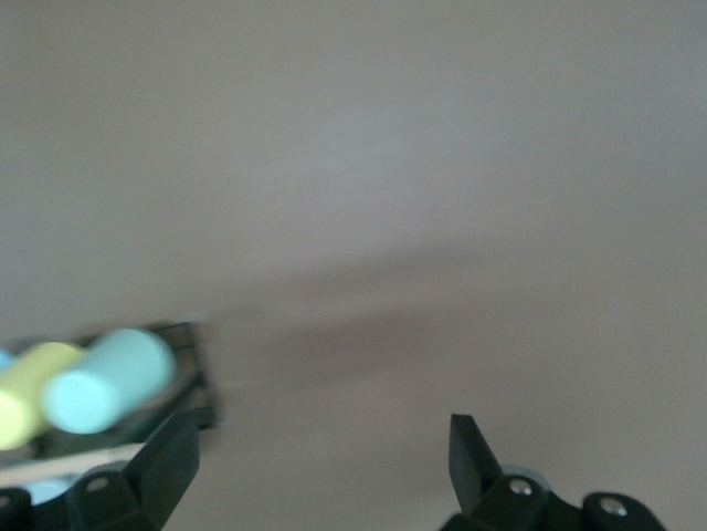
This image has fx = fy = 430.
Right now, the light blue cup located at (128, 365) is 30.5 centimeters from the gripper tips.
Measured against the claw, the yellow cup located at (23, 420) lies left.
Along the tool axis, the yellow cup located at (23, 420) sits beyond the tool tip by 19.1 centimeters.
